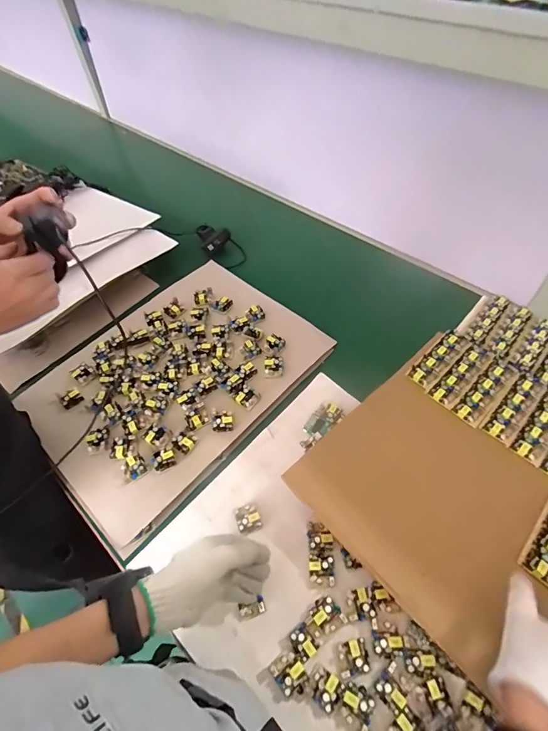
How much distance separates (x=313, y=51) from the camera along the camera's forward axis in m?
1.444

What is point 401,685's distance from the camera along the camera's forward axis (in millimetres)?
430

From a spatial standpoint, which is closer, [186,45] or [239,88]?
[186,45]

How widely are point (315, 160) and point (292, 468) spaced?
5.824 feet

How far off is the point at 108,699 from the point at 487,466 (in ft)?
1.724

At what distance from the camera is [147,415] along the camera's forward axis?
62.8 cm

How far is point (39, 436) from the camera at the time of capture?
0.622 m

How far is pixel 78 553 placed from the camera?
24.96 inches

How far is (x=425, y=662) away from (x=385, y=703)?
0.062 metres

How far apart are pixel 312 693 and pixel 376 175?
198.1 cm

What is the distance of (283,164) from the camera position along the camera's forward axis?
1872 millimetres

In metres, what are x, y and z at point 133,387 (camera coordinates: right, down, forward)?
(-0.243, 0.037, 0.659)

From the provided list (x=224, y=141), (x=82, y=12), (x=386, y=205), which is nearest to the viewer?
(x=82, y=12)

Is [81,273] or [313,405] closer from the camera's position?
[313,405]

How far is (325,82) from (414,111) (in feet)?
1.284

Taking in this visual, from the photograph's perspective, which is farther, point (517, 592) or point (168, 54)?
point (168, 54)

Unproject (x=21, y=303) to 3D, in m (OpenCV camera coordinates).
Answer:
(-0.267, -0.066, 0.403)

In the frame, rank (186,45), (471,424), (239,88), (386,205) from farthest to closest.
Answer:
(386,205)
(239,88)
(186,45)
(471,424)

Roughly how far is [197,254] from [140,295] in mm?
159

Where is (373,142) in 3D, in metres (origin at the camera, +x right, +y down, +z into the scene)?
(0.464, -1.042, 1.784)

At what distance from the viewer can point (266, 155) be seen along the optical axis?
5.957 ft

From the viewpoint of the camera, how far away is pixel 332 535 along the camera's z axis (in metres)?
0.518

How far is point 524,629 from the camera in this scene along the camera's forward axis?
1.193ft
